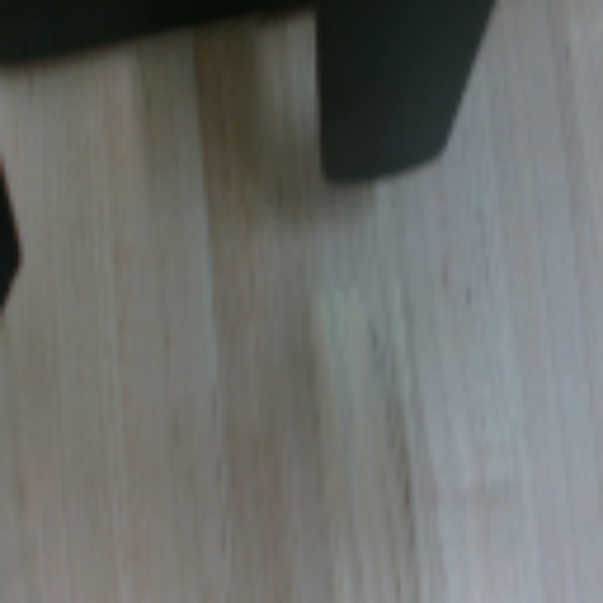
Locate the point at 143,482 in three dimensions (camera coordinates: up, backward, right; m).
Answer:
(-0.062, -0.265, -0.072)

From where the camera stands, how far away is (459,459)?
25.4 cm

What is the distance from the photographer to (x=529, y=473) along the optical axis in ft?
0.823

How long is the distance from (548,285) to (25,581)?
0.254 metres

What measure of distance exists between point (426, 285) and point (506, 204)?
0.044 metres

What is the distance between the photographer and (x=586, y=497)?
24.8 cm

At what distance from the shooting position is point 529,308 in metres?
0.256

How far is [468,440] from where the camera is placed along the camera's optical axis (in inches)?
9.99

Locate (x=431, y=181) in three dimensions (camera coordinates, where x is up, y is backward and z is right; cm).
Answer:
(4.0, -26.3, 5.8)

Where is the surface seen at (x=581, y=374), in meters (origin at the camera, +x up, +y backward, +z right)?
(-0.024, -0.252, 0.120)

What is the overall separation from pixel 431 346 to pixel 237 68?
0.431ft

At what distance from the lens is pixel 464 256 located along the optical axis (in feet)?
0.852

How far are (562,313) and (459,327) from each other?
0.044 m

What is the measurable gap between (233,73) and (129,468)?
14.5 centimetres

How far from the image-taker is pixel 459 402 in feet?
0.837

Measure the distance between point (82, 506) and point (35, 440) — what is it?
32mm

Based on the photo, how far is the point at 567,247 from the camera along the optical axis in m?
0.256

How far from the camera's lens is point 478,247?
259 millimetres
